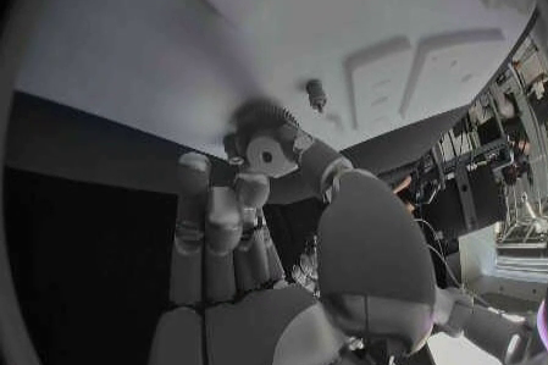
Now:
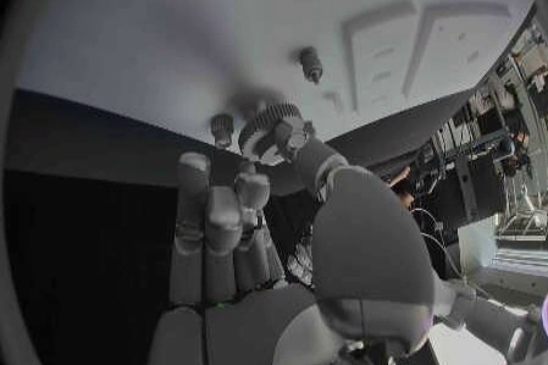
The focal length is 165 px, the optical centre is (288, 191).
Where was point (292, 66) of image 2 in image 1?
[299, 93]
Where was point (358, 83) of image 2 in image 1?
[357, 107]
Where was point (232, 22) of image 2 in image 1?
[249, 59]
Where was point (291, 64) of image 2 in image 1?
[298, 91]
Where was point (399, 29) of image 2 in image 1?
[395, 63]
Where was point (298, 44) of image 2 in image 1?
[305, 75]
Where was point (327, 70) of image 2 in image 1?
[330, 97]
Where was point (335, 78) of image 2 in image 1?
[337, 104]
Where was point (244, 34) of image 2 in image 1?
[259, 69]
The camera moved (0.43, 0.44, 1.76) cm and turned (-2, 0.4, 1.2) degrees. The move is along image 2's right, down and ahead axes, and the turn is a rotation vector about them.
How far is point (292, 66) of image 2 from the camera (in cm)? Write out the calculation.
Match in image 1: (299, 93)
Lens distortion: too large to triangulate
Depth ~ 10.8 cm
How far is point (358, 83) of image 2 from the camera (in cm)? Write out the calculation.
Match in image 1: (357, 107)
Lens distortion: too large to triangulate
Depth ~ 13.2 cm
